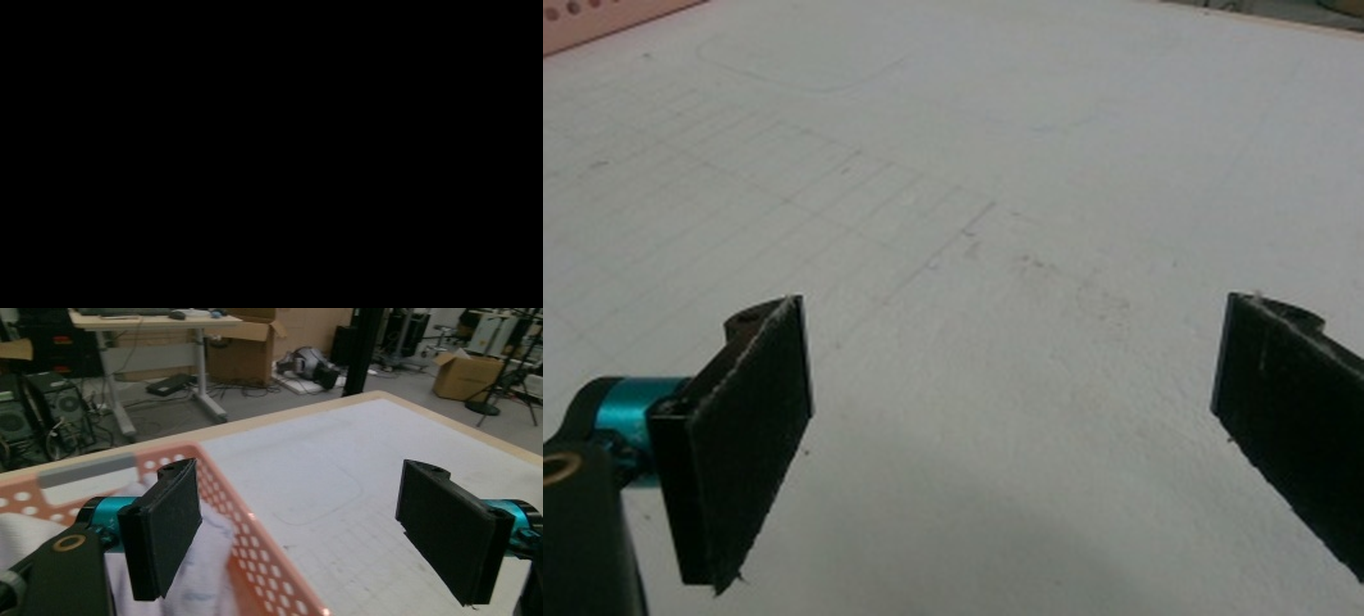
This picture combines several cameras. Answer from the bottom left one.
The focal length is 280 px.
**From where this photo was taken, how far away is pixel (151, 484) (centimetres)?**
29.9 cm

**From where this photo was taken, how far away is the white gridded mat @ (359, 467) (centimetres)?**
44.0 cm

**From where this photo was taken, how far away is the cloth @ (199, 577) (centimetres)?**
24.9 cm

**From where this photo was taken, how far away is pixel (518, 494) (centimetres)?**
41.5 cm

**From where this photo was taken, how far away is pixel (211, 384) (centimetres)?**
242.1 cm

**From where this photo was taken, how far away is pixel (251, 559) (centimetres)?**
24.1 cm

